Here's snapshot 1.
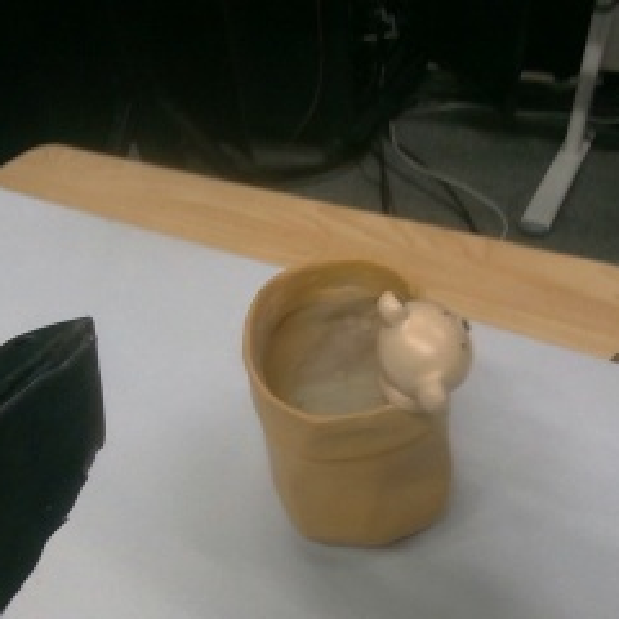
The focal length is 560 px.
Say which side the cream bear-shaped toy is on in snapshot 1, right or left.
right
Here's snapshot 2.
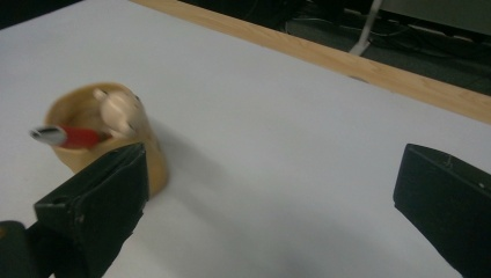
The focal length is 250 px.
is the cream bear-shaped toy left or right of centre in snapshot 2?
left
